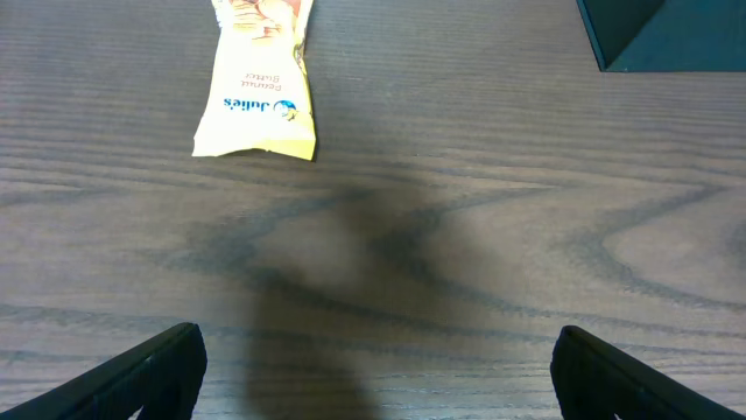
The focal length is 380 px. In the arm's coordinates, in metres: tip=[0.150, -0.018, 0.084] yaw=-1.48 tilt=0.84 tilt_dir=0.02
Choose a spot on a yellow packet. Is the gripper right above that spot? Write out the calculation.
Yellow packet: at (258, 117)
Going straight down, the gripper lands at: (358, 352)
Error right in the image ≈ -0.058 m
Error up in the image ≈ 0.119 m
Image right, in the arm's axes = (cos(yaw), sin(yaw)) = (cos(-1.48), sin(-1.48)) = (0.091, -0.996)
Image up, in the arm's axes = (-sin(yaw), cos(yaw)) = (0.996, 0.091)
Move = error right × image right + error up × image up = -0.058 × (0.091, -0.996) + 0.119 × (0.996, 0.091) = (0.113, 0.069) m
New position = tip + move = (0.150, -0.018) + (0.113, 0.069) = (0.263, 0.051) m
Distance to move = √(0.113² + 0.069²) = 0.132 m
Lined up (within 0.02 m)? 0.132 ≥ 0.02, so no
